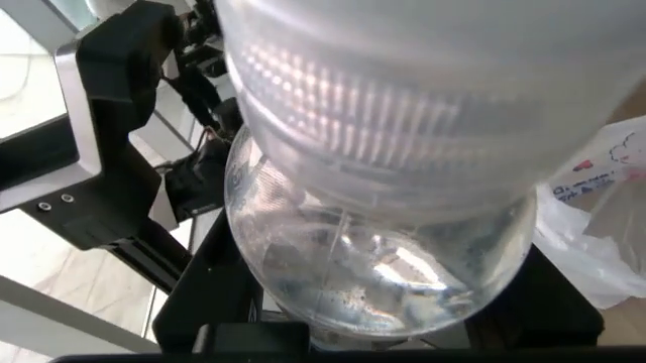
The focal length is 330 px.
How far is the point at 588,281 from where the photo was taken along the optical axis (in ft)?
1.15

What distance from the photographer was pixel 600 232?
0.49 m

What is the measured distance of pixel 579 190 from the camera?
50.1cm

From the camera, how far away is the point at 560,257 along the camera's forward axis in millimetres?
342

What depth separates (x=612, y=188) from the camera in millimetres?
499

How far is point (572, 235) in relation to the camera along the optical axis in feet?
1.08

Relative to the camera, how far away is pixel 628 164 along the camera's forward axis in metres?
0.47

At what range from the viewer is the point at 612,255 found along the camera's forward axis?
34.3 centimetres

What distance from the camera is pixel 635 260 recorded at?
17.72 inches
